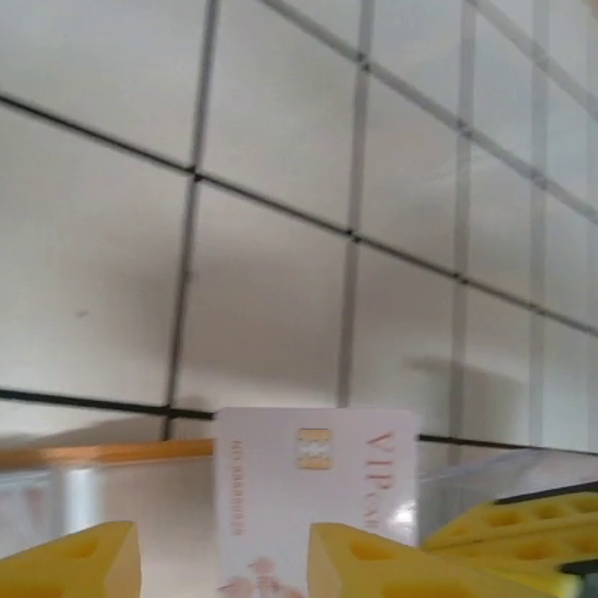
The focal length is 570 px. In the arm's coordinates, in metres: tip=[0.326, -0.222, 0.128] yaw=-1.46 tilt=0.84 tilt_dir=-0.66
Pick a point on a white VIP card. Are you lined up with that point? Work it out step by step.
White VIP card: pixel (293, 467)
Going straight down, the gripper lands at: (4, 474)
Offset right in the picture ≈ 0.054 m
Offset up in the picture ≈ 0.006 m
Picture right, in the arm's axes = (cos(yaw), sin(yaw)) = (cos(-1.46), sin(-1.46)) = (0.111, -0.994)
Picture up, in the arm's axes = (-sin(yaw), cos(yaw)) = (0.994, 0.111)
Move = offset right × picture right + offset up × picture up = 0.054 × (0.111, -0.994) + 0.006 × (0.994, 0.111) = (0.012, -0.053) m
New position = tip + move = (0.326, -0.222) + (0.012, -0.053) = (0.338, -0.275) m
Distance to move = √(0.012² + (-0.053)²) = 0.054 m
Lined up (within 0.02 m)? 0.054 ≥ 0.02, so no
